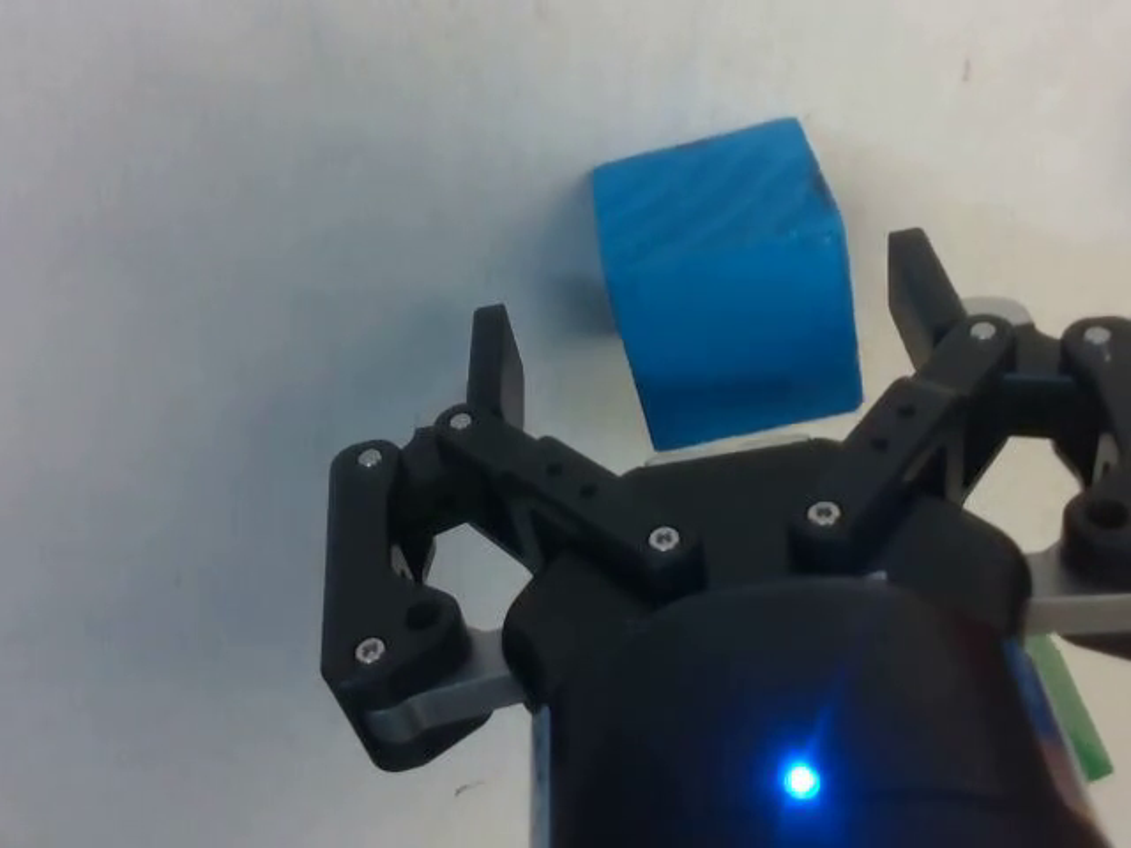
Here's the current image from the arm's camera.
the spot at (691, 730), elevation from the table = 0.176 m.
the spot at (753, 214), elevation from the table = 0.044 m.
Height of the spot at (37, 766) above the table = 0.000 m.
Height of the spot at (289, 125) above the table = 0.000 m.
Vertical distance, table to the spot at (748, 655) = 0.168 m.
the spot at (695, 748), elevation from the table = 0.178 m.
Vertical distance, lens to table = 0.239 m.
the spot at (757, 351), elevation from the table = 0.056 m.
